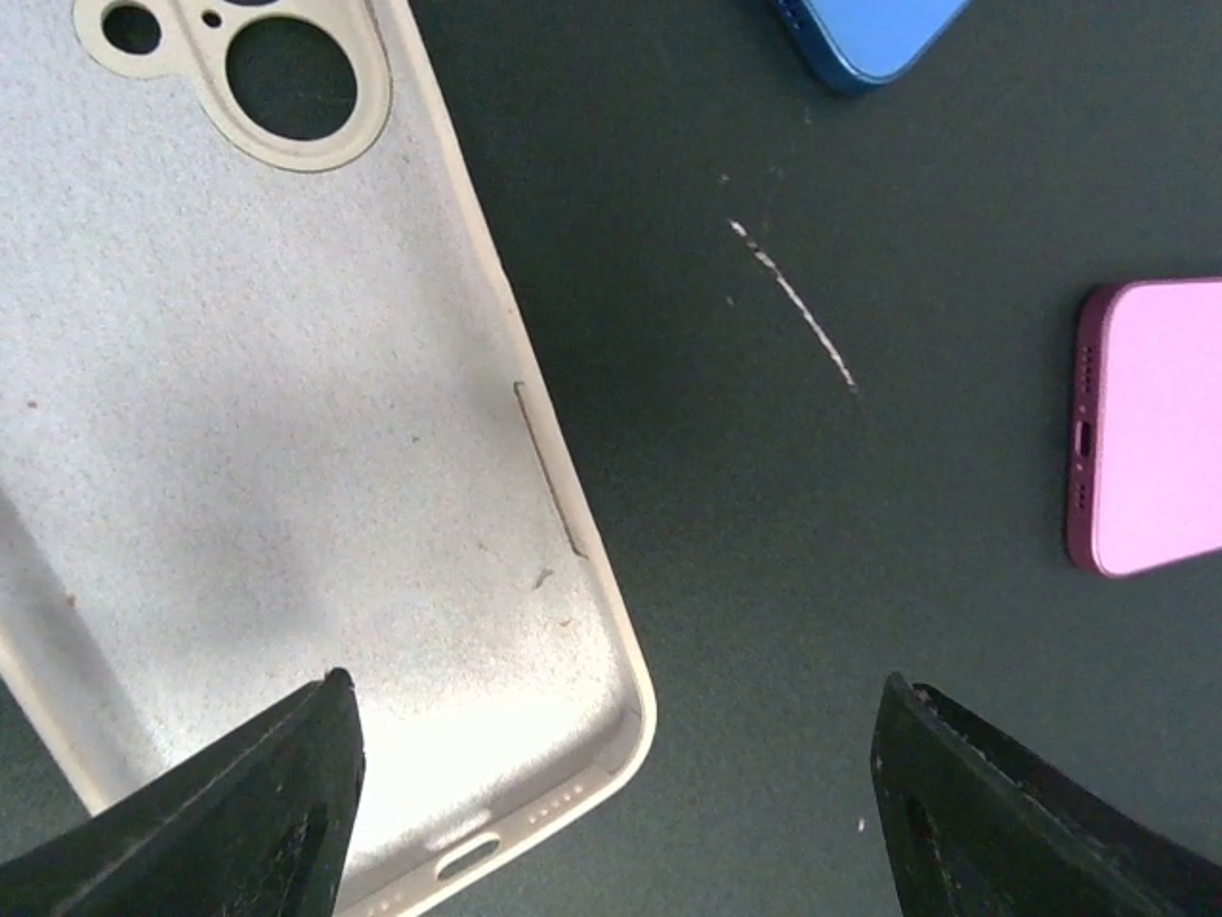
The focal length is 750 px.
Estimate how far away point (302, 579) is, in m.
0.113
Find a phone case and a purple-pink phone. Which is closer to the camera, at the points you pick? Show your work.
Phone case: at (287, 467), depth ~ 11.0 cm
Purple-pink phone: at (1148, 381), depth ~ 17.6 cm
Compare the depths: 11.0 < 17.6
Answer: phone case
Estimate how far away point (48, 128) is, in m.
0.090
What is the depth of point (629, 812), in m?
0.142
